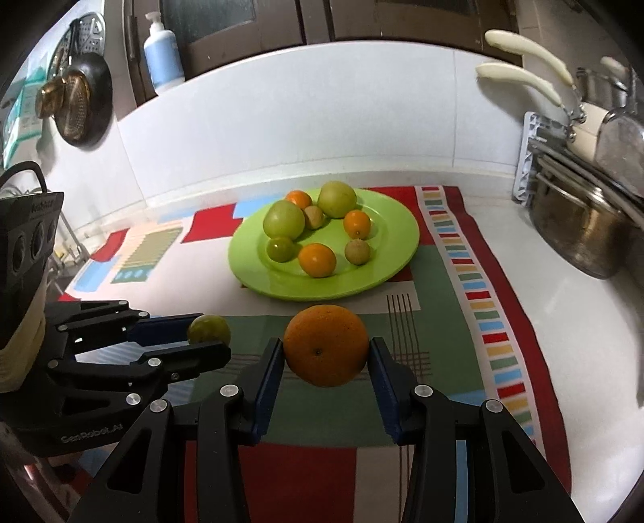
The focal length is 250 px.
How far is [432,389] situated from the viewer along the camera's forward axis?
0.248ft

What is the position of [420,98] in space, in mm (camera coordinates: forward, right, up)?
(270, 137, 258)

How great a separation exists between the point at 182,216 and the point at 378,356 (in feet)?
1.45

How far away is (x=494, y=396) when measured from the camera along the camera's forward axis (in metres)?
0.13

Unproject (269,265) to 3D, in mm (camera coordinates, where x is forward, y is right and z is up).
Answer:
(261, -60, 12)

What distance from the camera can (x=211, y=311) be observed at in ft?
0.77

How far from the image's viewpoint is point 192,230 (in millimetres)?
369

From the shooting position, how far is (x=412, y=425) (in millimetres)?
64

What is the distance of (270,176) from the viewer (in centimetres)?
37.2

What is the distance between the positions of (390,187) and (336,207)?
0.11 meters

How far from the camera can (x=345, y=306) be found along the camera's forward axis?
0.22m

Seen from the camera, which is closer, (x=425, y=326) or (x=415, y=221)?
(x=425, y=326)

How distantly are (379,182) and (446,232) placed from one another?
0.14 m

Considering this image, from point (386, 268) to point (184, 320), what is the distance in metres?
0.17

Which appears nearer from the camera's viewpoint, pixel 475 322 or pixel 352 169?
pixel 475 322

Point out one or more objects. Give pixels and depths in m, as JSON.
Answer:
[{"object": "green plate", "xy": [403, 258], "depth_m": 0.227}]

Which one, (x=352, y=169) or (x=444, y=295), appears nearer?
(x=444, y=295)

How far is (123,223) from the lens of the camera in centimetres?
42.6
